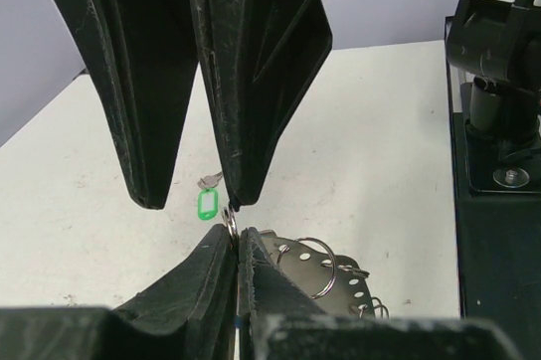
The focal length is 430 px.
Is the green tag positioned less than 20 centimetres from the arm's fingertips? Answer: nope
